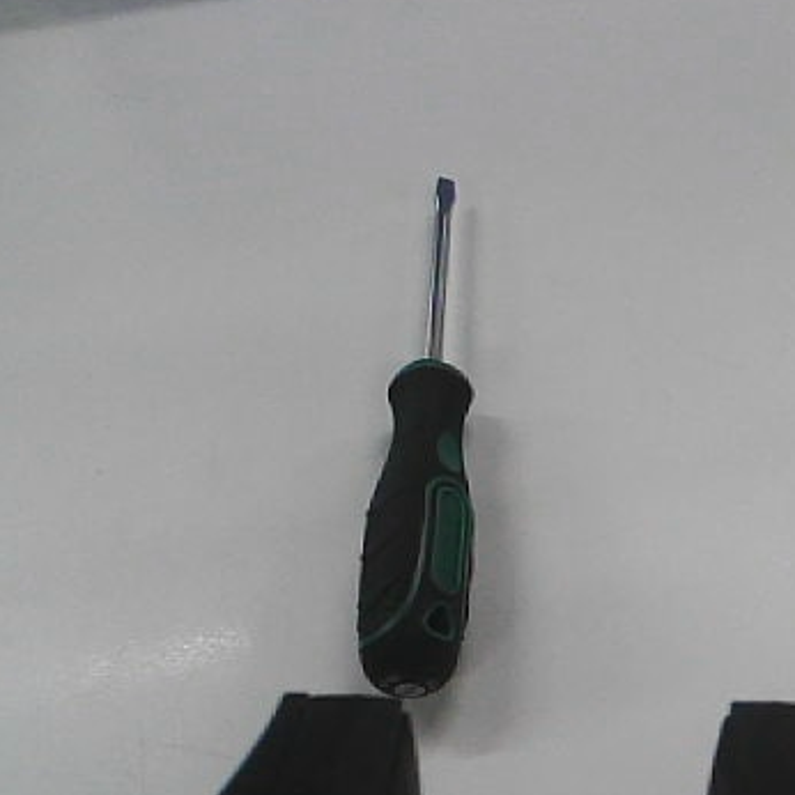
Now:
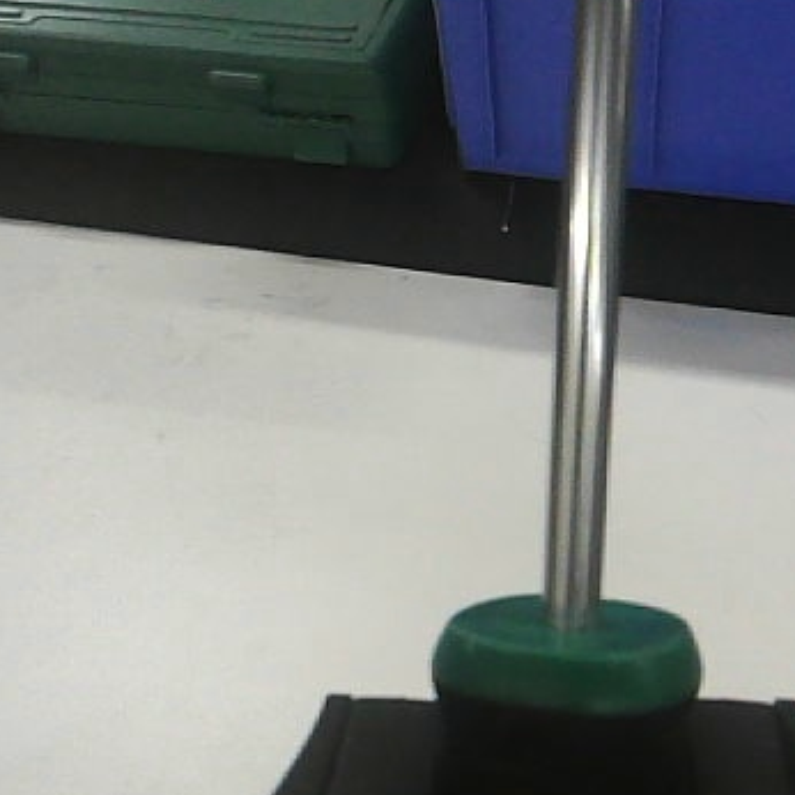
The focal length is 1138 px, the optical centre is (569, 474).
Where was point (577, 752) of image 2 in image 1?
moved
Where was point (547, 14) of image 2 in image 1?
out of view
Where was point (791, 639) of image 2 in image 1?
[512, 190]
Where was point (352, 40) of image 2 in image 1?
out of view
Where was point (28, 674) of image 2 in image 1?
out of view
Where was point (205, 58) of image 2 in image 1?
out of view
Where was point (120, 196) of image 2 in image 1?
out of view
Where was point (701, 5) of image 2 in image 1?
out of view
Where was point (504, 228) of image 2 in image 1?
out of view
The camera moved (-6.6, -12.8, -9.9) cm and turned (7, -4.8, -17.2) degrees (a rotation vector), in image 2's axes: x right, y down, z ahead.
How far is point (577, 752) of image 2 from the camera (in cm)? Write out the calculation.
Same point in image 1: it moved, so can't triangulate
Depth by eye ≈ 10.3 cm
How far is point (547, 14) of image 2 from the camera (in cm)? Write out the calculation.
Same point in image 1: out of view, so can't triangulate
Depth by eye ≈ 64.8 cm
